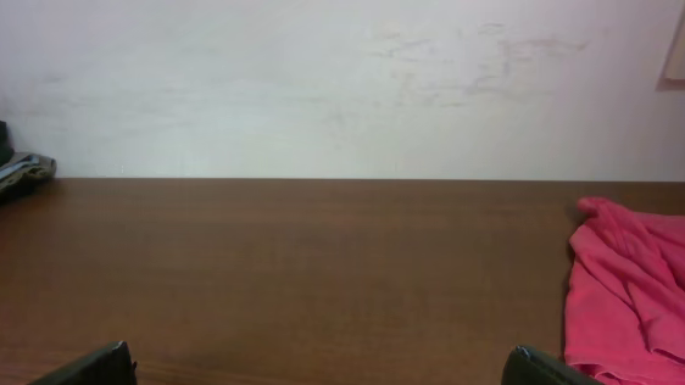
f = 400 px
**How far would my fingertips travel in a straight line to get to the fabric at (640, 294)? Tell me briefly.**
14.9 in from the fingertips.

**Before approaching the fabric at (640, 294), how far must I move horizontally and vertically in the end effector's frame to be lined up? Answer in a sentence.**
The gripper should go 11.1 in right and 5.2 in down.

